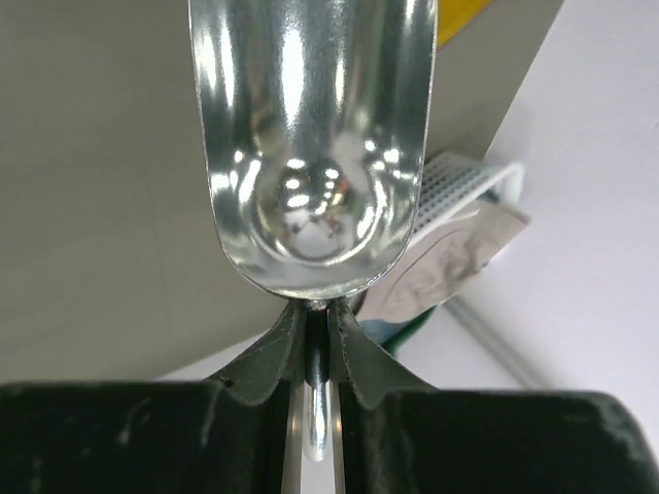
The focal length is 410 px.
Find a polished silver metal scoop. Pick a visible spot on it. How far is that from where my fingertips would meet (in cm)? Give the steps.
Where the fingertips would meet: at (319, 305), depth ≈ 14.9 cm
Polished silver metal scoop: at (314, 86), depth ≈ 10.5 cm
Forward = object depth - fingertip depth = 10.5 - 14.9 = -4.4 cm
Right of the fingertips ≈ 0.0 cm
Down from the fingertips ≈ -6.3 cm
Distance = √(forward² + right² + down²) = √((-4.4)² + 0.0² + (-6.3)²) = 7.7 cm
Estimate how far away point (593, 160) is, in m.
0.534
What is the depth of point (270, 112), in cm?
10.9
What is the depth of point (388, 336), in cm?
64.3
